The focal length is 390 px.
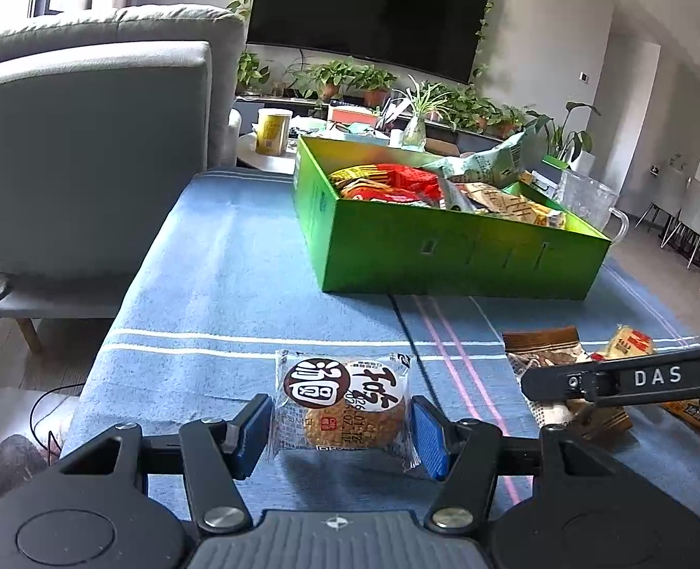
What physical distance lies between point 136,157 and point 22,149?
0.622 feet

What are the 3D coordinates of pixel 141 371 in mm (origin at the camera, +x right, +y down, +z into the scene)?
(-107, 43, 177)

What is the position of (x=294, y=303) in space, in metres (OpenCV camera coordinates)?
(-0.036, 0.012, 0.254)

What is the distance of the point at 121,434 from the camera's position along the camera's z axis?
78 mm

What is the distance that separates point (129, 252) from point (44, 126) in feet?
1.059

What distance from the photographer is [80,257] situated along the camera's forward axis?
62.8 centimetres

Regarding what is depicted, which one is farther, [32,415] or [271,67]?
[271,67]

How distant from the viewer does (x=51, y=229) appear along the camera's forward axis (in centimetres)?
54.4

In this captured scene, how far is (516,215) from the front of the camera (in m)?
0.351

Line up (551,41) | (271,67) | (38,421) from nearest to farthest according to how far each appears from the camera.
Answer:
(38,421) < (271,67) < (551,41)

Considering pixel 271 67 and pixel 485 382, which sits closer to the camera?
pixel 485 382

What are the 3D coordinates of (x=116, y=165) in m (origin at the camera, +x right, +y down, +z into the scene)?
(-0.340, -0.181, 0.482)

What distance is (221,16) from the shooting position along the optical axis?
463 mm

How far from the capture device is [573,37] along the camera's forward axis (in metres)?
2.524

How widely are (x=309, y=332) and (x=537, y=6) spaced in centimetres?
349.6

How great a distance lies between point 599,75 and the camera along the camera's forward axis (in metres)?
2.795

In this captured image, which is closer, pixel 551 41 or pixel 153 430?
pixel 153 430

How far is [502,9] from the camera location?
2.302 meters

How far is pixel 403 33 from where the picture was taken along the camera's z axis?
227.5 cm

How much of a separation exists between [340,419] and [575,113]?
3784mm

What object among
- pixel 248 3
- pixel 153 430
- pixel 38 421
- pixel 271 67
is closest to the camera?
pixel 153 430

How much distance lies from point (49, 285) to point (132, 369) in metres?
0.739

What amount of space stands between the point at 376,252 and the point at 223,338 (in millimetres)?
116
